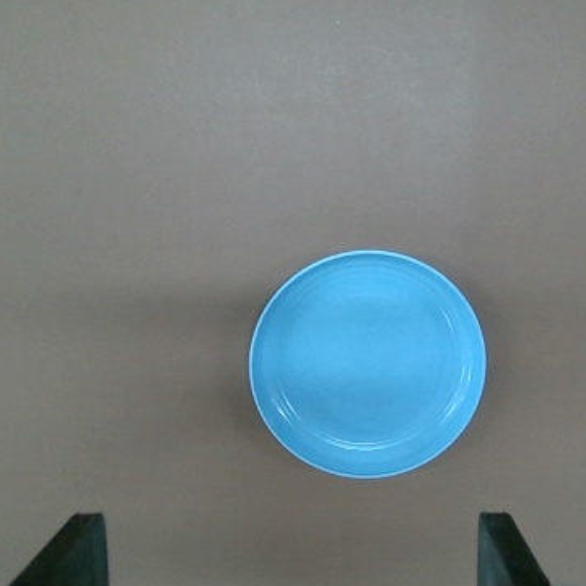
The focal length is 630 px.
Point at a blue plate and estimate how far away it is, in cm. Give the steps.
Pixel: (367, 354)
Edge pixels: (249, 364), (484, 364)
Span in the image = 484 - 249 = 235 px
Physical span: about 19.5 cm
Distance from the camera = focal length * physical span / span in the image = 630 * 19.5 / 235 = 52.3 cm
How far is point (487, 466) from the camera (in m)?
0.57
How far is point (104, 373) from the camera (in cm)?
54.1
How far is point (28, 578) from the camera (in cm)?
12.0
